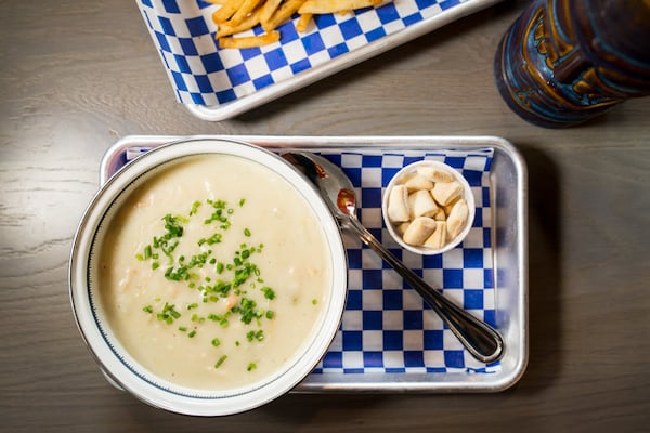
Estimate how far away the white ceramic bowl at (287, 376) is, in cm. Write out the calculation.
Edge pixels: (207, 137), (207, 417)
Physical size across the view: about 16.9 cm
Apparent size = 417 - 137 = 280 px
Focal length: about 720 px
Depth = focal length * physical size / apparent size = 720 * 16.9 / 280 = 43.5 cm
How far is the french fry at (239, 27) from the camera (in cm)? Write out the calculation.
Edge pixels: (215, 37), (259, 15)
Physical size across the view: about 3.5 cm
Apparent size = sqrt((259 - 215)^2 + (37 - 15)^2) = 49 px
Depth = focal length * physical size / apparent size = 720 * 3.5 / 49 = 51.4 cm
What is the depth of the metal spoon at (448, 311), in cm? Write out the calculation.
Edge pixels: (291, 151), (496, 360)
Physical size across the view: about 19.8 cm
Apparent size = sqrt((496 - 291)^2 + (360 - 151)^2) = 293 px
Depth = focal length * physical size / apparent size = 720 * 19.8 / 293 = 48.7 cm
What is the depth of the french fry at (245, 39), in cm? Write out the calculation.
Edge pixels: (218, 45), (280, 37)
Physical size across the view: about 4.4 cm
Apparent size = sqrt((280 - 218)^2 + (45 - 37)^2) = 63 px
Depth = focal length * physical size / apparent size = 720 * 4.4 / 63 = 50.3 cm
